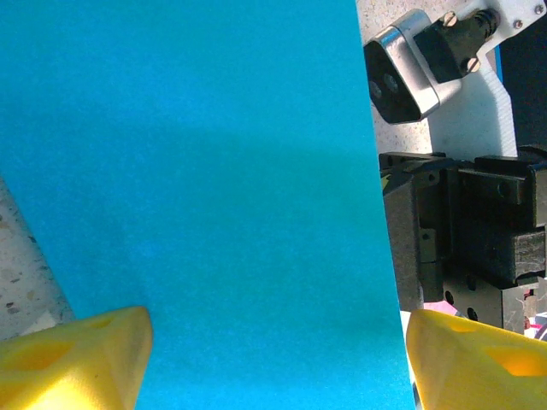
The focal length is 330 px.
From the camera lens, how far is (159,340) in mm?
101

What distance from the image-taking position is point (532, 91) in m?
0.538

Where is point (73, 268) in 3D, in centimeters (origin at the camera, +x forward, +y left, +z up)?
(9.4, 5.7, -1.8)

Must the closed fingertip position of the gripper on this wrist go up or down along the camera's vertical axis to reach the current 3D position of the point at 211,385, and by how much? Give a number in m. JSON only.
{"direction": "down", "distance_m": 0.024}

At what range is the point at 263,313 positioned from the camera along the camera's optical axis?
101mm

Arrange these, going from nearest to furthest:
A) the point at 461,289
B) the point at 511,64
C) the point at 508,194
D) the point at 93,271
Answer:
the point at 93,271
the point at 508,194
the point at 461,289
the point at 511,64

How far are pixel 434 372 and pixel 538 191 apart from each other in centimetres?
7.4

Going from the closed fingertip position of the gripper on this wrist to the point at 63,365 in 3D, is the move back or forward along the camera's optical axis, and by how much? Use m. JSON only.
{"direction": "back", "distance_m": 0.031}

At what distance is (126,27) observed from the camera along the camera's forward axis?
0.266 ft

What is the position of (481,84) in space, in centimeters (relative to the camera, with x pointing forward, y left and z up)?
(13.4, -8.5, 4.9)

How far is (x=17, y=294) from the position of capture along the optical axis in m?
0.095

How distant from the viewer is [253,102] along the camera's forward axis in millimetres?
86

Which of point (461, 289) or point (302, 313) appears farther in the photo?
point (461, 289)

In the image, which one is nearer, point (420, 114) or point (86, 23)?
point (86, 23)

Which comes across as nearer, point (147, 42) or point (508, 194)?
point (147, 42)

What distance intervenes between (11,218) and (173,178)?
0.161 ft

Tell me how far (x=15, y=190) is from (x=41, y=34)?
0.135 feet

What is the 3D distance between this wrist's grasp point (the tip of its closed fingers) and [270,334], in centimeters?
1.3

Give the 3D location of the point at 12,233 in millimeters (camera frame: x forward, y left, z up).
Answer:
(94, 75, -8)

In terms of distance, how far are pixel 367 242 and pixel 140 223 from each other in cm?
6.4

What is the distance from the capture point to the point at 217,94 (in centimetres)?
8.5

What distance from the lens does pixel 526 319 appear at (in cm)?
12.4

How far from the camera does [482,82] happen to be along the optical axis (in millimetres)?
133

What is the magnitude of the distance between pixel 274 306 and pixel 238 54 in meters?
0.071

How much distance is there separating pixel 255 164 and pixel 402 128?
0.214m

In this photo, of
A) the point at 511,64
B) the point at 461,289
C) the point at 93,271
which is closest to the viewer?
the point at 93,271

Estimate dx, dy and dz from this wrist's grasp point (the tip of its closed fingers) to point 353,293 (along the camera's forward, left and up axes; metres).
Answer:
(0.007, -0.023, 0.007)
